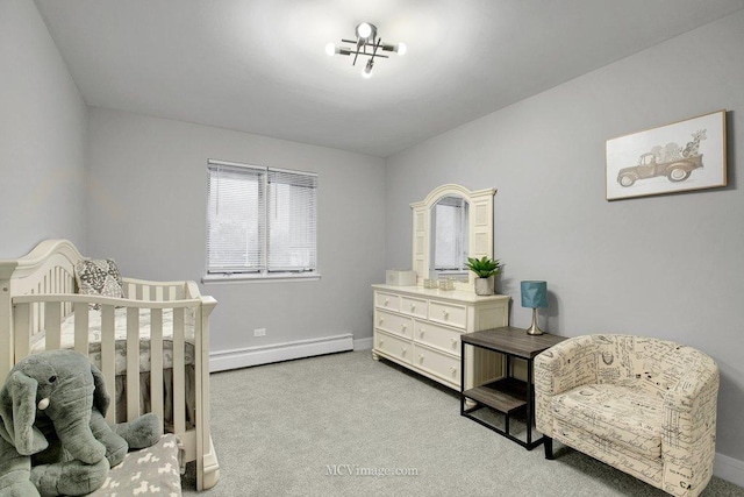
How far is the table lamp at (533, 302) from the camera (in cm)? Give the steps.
Opposite edges: (534, 280), (534, 335)
Real span ≈ 40.5 cm
Span in pixels = 335 − 280 = 55 px
Focal length ≈ 350 px
Distance = focal length × real span / span in pixels = 350 × 40.5 / 55 = 257.7 cm
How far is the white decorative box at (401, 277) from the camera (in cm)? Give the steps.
Opposite edges: (385, 277), (416, 278)
Real span ≈ 35.2 cm
Span in pixels = √((416 − 385)² + (278 − 277)²) = 31 px
Distance = focal length × real span / span in pixels = 350 × 35.2 / 31 = 397.4 cm
